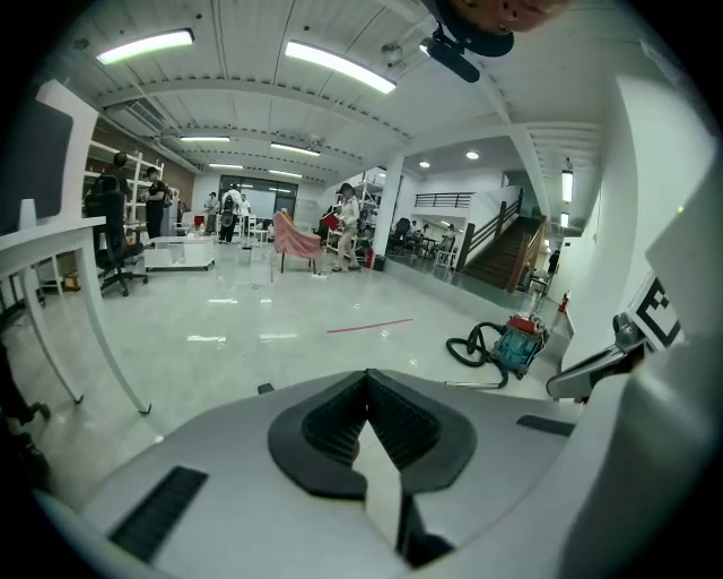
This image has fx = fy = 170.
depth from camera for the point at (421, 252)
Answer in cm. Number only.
623.4
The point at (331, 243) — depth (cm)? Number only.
504.3
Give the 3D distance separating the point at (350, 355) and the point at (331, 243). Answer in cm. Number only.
446.3
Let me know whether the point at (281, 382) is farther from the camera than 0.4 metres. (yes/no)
yes
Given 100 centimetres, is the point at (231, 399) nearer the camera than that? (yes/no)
yes
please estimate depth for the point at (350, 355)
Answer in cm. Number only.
104.3
